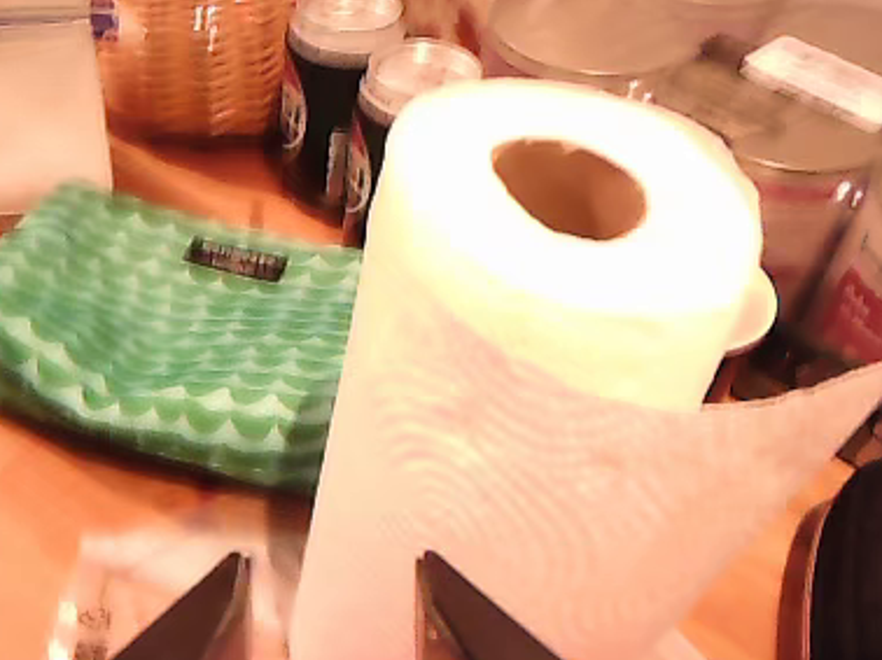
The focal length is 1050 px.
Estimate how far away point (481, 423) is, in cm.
23.5
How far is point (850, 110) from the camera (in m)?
0.479
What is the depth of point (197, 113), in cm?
61.4
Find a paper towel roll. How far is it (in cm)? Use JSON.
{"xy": [526, 434], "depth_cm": 22.8}
